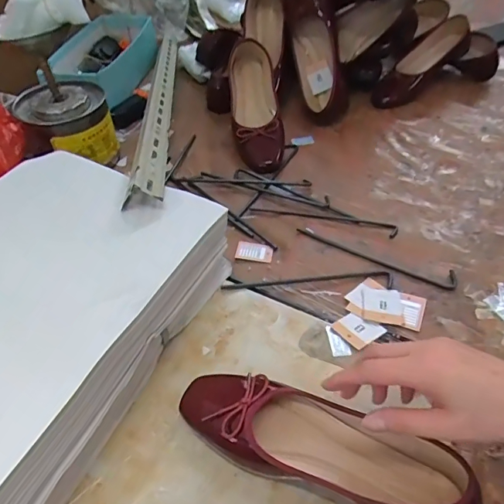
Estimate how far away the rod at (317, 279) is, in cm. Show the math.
Edge pixels: (225, 284), (392, 281)
True span ~ 21.3 cm
Span in pixels = sqrt((392 - 225)**2 + (284 - 281)**2) = 167 px
Focal length ~ 450 px
Distance = focal length * true span / span in pixels = 450 * 21.3 / 167 = 57.4 cm
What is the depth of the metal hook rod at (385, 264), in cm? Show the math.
Edge pixels: (298, 232), (456, 278)
True span ~ 21.9 cm
Span in pixels = sqrt((456 - 298)**2 + (278 - 232)**2) = 165 px
Distance = focal length * true span / span in pixels = 450 * 21.9 / 165 = 59.7 cm
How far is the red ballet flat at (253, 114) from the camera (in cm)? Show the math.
Edge pixels: (240, 39), (266, 172)
True span ~ 23.9 cm
Span in pixels = sqrt((266 - 240)**2 + (172 - 39)**2) = 136 px
Distance = focal length * true span / span in pixels = 450 * 23.9 / 136 = 79.1 cm
